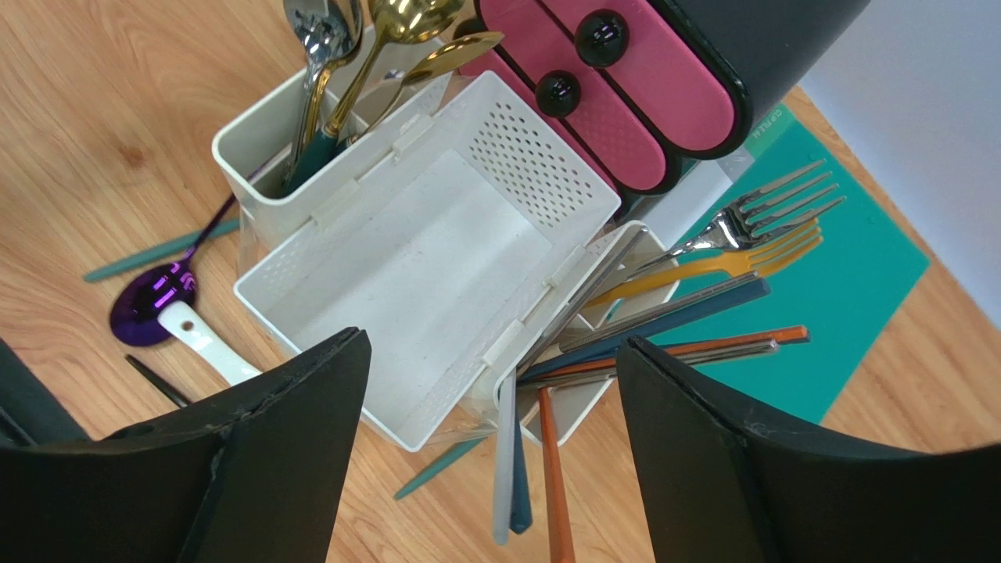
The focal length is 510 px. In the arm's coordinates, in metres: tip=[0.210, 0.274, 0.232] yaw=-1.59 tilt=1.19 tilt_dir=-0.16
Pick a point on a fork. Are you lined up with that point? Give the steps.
Fork: at (735, 231)
Going straight down, the gripper lands at: (393, 388)
Offset right in the image ≈ 0.148 m
Offset up in the image ≈ 0.070 m
Image right, in the arm's axes = (cos(yaw), sin(yaw)) = (cos(-1.59), sin(-1.59)) = (-0.019, -1.000)
Image up, in the arm's axes = (-sin(yaw), cos(yaw)) = (1.000, -0.019)
Move = offset right · image right + offset up · image up = 0.148 · (-0.019, -1.000) + 0.070 · (1.000, -0.019) = (0.067, -0.149) m
Target = tip + move = (0.210, 0.274) + (0.067, -0.149) = (0.277, 0.125) m
Length of the move = √(0.067² + (-0.149)²) = 0.163 m
Lined up (within 0.02 m)? 0.163 ≥ 0.02, so no
